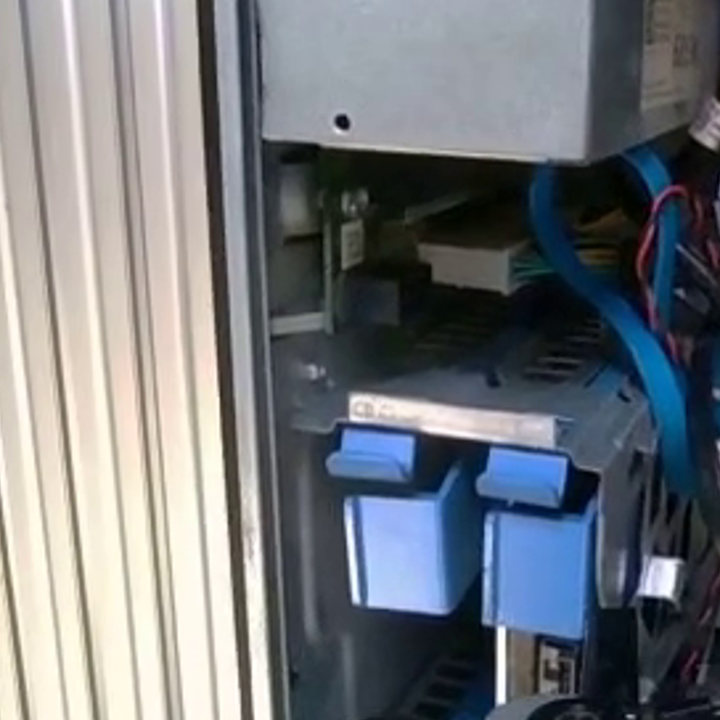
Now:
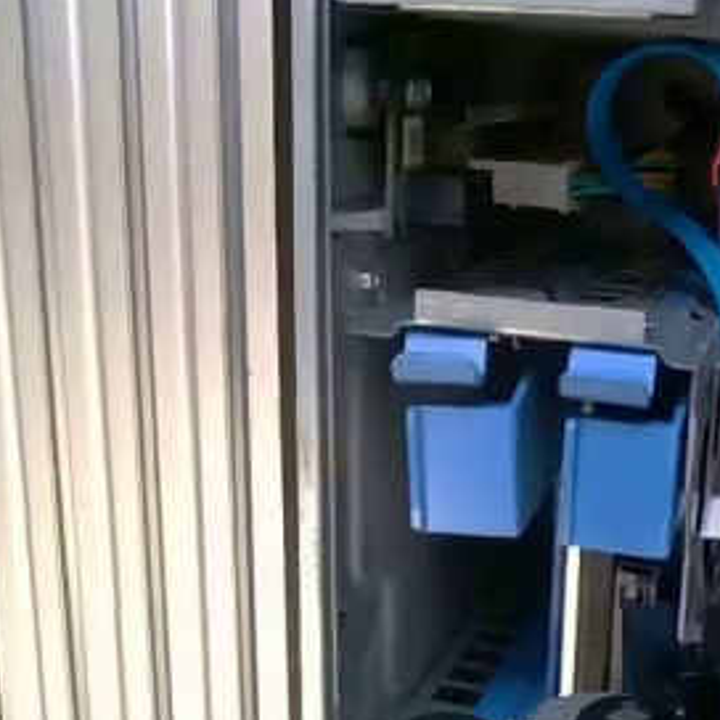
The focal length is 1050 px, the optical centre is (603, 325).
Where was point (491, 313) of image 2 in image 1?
[419, 412]
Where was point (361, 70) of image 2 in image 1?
[298, 182]
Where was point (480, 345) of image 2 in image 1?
[408, 442]
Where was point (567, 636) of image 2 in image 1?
[500, 699]
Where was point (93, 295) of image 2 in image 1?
[99, 328]
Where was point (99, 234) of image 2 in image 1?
[102, 272]
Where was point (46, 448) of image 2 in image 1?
[60, 470]
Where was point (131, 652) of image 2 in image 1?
[143, 660]
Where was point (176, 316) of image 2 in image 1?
[175, 350]
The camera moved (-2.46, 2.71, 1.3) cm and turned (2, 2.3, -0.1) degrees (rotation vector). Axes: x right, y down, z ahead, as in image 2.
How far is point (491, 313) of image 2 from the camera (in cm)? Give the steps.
Same point in image 1: (419, 412)
Lens distortion: small
Corrected for the turn = (419, 412) rotated by (-2, -2.3, 0.1) degrees = (374, 450)
Disparity in y = 450 - 313 = 137 px
Pixels from centre = 450 - 325 = 125 px
Depth = (focal length × move down - pixels from centre × move ahead) / disparity = (1050 × 2.71 - 125 × 1.3) / 137 = (2845.5 - 162.5) / 137 = 2683 / 137 = 19.6 cm
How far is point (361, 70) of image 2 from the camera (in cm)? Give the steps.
Same point in image 1: (298, 182)
Lens distortion: small
Corrected for the turn = (298, 182) rotated by (-2, -2.3, 0.1) degrees = (253, 217)
Disparity in y = 217 - 70 = 147 px
Pixels from centre = 217 - 325 = -108 px
Depth = (focal length × move down - pixels from centre × move ahead) / disparity = (1050 × 2.71 - (-108) × 1.3) / 147 = (2845.5 - (-140.4)) / 147 = 2985.9 / 147 = 20.3 cm
